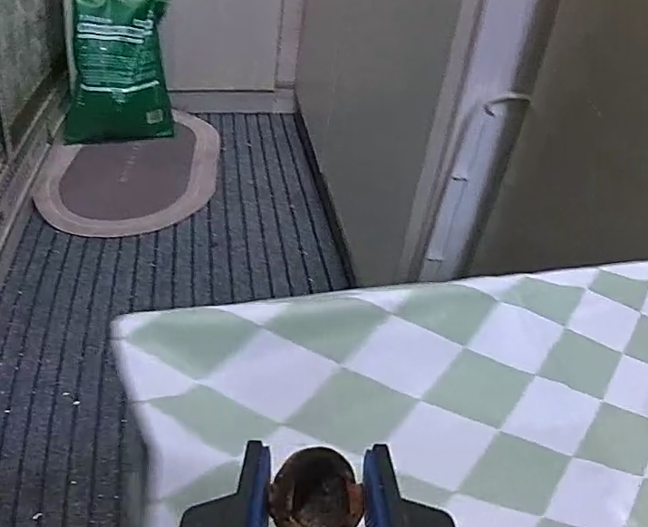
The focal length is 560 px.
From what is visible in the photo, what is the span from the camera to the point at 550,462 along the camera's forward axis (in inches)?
7.04

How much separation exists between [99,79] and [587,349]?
3.997 feet

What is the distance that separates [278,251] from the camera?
98.6 cm

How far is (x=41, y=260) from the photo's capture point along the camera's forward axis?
0.889 meters

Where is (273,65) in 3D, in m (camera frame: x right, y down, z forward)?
(-0.128, -0.509, 1.364)

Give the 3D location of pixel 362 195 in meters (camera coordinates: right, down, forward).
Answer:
(0.057, -0.103, 0.834)

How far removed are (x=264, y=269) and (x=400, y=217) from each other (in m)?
0.342

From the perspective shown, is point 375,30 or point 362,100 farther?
point 362,100

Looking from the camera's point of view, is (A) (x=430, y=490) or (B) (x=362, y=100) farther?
(B) (x=362, y=100)

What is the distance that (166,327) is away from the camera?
0.191 meters

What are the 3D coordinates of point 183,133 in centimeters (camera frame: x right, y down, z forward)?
(-33.9, -32.0, 130.3)

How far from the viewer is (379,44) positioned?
0.727 metres

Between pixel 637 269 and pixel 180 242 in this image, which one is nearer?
pixel 637 269

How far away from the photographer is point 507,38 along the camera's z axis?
49.7 cm

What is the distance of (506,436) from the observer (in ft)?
0.610

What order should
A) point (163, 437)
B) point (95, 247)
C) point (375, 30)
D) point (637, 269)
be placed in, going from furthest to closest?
point (95, 247), point (375, 30), point (637, 269), point (163, 437)

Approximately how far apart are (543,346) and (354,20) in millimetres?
760

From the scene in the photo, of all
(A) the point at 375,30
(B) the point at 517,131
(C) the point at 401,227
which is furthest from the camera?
(A) the point at 375,30

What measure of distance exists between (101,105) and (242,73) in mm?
372

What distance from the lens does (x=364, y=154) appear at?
0.807m

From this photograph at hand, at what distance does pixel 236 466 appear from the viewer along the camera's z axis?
150 mm

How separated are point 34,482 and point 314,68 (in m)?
0.959

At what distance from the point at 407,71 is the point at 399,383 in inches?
20.40
